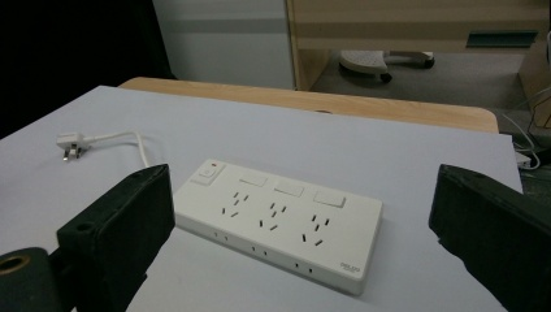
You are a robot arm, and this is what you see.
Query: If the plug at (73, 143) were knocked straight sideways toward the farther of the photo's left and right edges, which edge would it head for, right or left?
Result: Right.
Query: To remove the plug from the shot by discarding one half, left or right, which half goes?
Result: Left.
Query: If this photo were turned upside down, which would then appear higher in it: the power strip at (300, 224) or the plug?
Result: The power strip.
